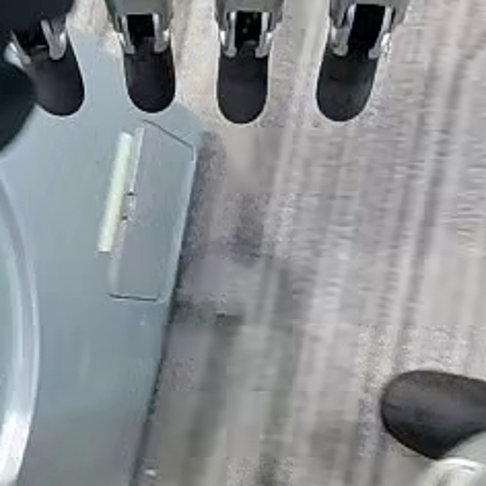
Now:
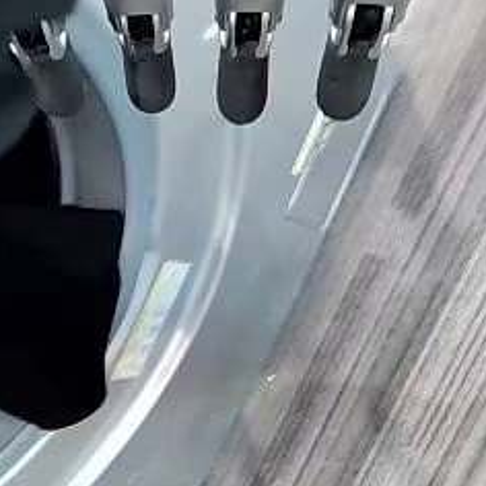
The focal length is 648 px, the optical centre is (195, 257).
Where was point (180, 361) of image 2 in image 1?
out of view
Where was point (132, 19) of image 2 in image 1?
on the gripper
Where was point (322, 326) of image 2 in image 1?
[190, 401]
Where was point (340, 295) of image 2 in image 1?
[200, 363]
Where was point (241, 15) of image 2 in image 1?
on the gripper
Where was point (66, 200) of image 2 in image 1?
out of view
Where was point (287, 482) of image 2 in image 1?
out of view
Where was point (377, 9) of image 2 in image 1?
on the gripper
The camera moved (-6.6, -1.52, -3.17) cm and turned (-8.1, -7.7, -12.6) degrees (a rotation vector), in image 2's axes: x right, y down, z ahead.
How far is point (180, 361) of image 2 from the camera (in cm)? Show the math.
Match in image 1: out of view, so can't triangulate
Estimated depth ≈ 45.9 cm
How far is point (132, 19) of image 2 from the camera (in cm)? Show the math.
Match in image 1: it moves with the camera, so can't triangulate
Estimated depth ≈ 14.7 cm
